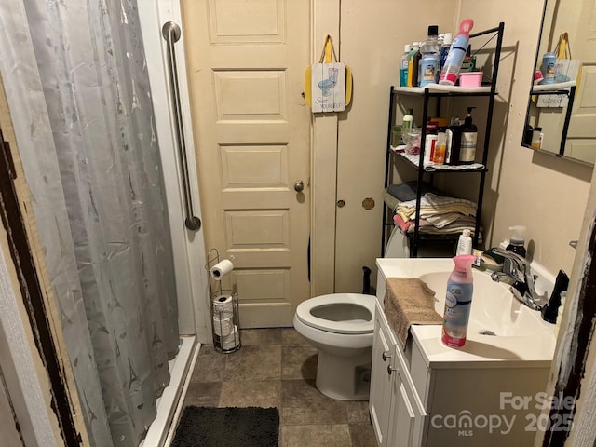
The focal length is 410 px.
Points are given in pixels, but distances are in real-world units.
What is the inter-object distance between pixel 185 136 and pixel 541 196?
5.36 feet

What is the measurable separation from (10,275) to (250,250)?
6.55ft

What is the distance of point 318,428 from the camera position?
1863 mm

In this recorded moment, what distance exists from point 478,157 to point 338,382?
123cm

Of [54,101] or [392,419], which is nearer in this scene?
[54,101]

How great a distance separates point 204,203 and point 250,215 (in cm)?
27

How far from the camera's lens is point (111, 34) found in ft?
4.75

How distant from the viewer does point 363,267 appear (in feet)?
7.66

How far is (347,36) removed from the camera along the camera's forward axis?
77.5 inches

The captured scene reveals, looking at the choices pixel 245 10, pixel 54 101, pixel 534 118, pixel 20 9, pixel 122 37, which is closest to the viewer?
pixel 20 9

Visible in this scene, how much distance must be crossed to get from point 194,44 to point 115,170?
3.23 feet

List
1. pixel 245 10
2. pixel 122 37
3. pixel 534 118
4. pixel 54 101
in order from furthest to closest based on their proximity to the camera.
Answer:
pixel 245 10
pixel 122 37
pixel 534 118
pixel 54 101

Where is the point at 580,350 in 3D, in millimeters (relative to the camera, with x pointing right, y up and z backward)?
(334, -150, -481)

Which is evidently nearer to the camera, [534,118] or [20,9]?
[20,9]

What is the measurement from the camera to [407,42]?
1.99 m

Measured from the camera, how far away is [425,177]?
2236mm

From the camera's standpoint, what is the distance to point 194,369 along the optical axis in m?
2.28

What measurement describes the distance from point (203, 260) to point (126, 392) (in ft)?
3.10

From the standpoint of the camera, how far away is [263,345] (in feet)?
8.09

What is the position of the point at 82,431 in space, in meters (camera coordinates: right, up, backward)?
(-0.32, -0.31, -0.61)

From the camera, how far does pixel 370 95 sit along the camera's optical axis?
206 cm

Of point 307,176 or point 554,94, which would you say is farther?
point 307,176

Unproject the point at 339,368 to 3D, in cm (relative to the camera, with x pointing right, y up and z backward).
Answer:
(20, -70, -198)
